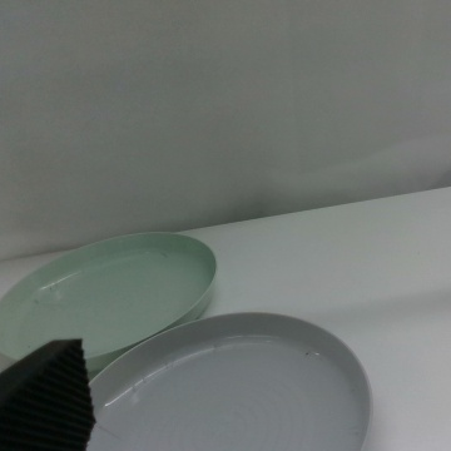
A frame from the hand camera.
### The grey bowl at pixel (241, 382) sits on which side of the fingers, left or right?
left

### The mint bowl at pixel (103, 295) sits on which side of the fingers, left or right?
left

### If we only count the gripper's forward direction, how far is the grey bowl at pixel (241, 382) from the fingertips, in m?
0.214 m

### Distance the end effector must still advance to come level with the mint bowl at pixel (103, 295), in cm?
35.8 cm

